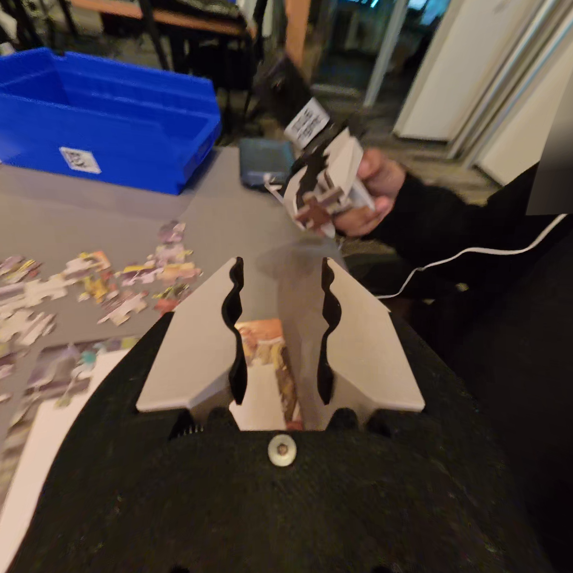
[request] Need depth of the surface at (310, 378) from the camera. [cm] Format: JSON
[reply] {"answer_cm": 23.3}
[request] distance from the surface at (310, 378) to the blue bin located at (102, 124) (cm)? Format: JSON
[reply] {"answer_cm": 38.4}
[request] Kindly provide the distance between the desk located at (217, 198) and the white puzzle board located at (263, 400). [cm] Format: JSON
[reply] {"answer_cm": 31.1}
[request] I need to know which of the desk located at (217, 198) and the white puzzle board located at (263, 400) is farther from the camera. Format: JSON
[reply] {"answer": "desk"}
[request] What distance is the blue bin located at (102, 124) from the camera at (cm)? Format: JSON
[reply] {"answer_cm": 29.4}
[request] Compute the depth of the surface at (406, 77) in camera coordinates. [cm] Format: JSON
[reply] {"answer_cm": 412.8}
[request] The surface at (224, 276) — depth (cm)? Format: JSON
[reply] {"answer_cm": 11.6}
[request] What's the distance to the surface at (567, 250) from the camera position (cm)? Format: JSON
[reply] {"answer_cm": 20.0}
